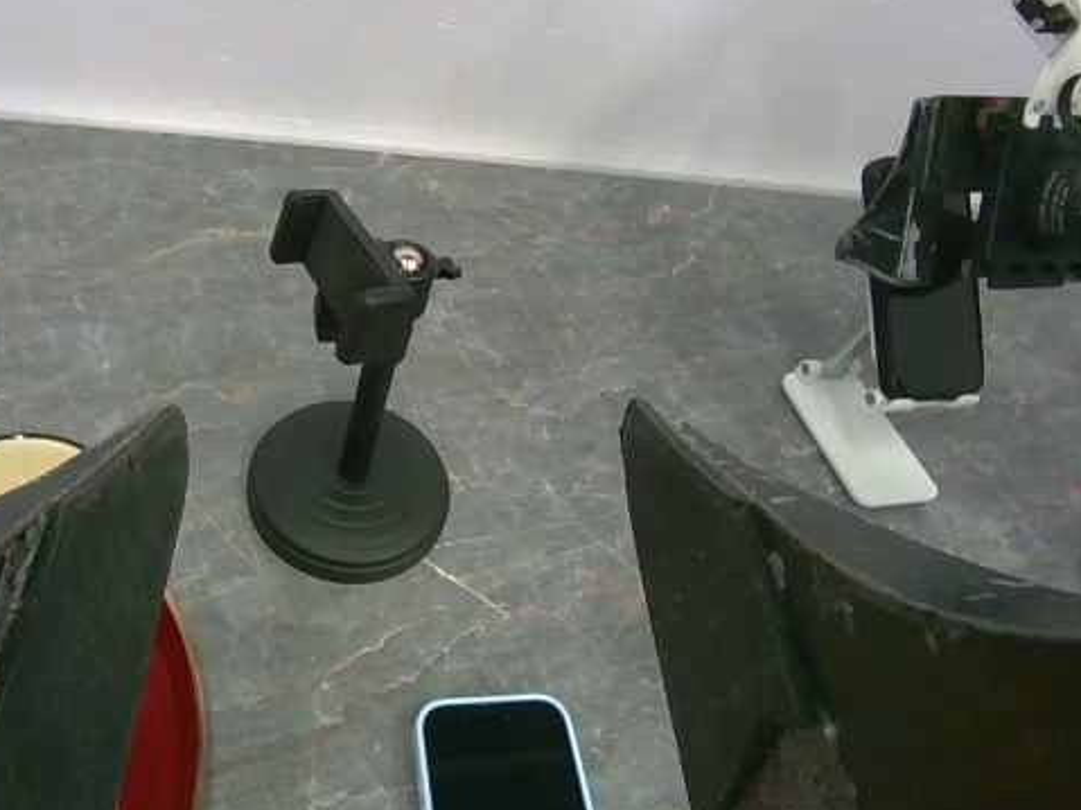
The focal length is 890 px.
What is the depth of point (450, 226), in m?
0.683
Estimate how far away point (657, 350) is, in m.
0.629
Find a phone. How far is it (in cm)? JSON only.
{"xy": [499, 759], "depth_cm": 39.7}
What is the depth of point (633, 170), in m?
0.804
